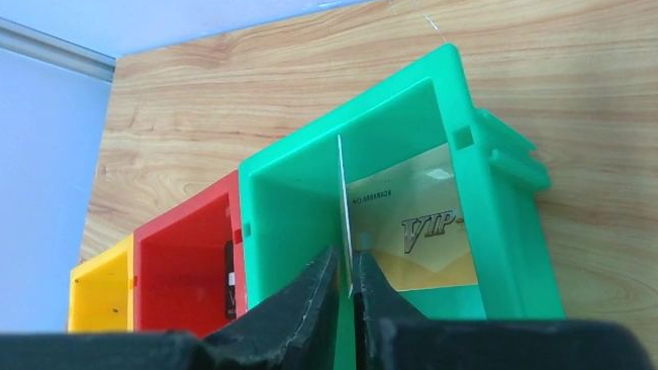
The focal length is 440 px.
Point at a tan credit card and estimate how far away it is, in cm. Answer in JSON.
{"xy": [406, 219], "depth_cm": 20.3}
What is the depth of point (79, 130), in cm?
59.7
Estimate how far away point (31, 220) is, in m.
0.57
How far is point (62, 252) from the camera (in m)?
0.60
